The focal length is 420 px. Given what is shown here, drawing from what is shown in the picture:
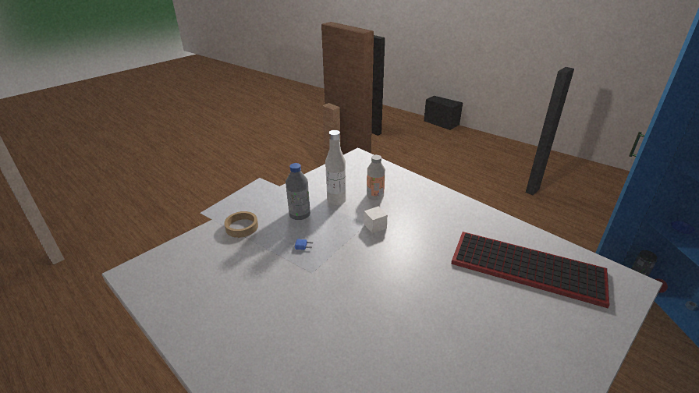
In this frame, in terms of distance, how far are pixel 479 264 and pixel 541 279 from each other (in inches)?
5.73

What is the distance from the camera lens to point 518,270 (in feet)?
3.417

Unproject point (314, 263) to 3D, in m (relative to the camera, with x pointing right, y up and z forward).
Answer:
(-0.091, -0.172, 1.093)

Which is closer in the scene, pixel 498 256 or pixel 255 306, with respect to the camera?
pixel 255 306

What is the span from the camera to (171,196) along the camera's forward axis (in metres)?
2.756

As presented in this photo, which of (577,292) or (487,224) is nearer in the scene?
(577,292)

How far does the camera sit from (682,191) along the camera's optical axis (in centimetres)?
194.6

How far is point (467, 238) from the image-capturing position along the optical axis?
114.4 centimetres

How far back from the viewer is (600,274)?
102.8cm

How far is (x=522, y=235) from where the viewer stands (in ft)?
3.869

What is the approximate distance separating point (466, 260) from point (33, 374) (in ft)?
5.844

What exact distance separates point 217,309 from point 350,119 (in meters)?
1.877

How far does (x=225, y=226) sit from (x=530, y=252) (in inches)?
32.42

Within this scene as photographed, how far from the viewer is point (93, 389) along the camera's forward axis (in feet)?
5.415

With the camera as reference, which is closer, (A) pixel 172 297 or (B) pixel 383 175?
(A) pixel 172 297

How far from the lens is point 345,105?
2641 millimetres

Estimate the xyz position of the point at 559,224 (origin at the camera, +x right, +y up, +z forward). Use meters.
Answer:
(1.231, -0.162, 2.482)

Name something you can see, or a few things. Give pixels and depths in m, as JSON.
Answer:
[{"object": "bottle", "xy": [335, 171], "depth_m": 1.239}, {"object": "cube", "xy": [375, 219], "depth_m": 1.167}]
